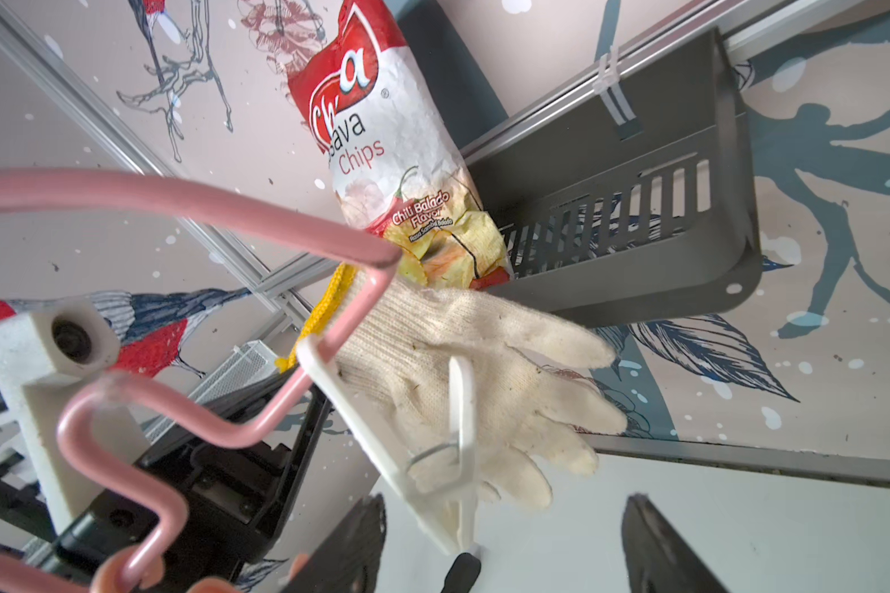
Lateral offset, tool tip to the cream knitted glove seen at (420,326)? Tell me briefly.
For the cream knitted glove seen at (420,326): 4.2 cm to the left.

